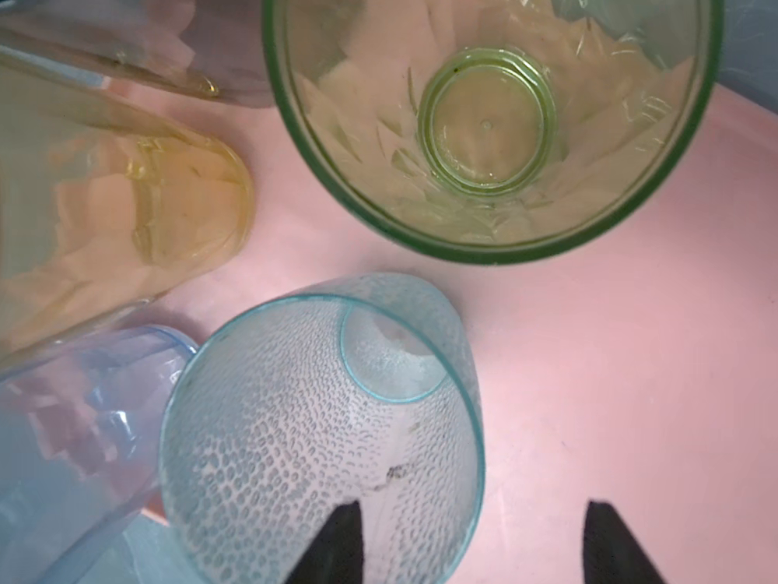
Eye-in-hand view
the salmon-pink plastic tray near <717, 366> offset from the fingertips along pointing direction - 5 in
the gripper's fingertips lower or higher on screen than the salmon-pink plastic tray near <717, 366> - lower
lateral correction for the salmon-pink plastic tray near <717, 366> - right
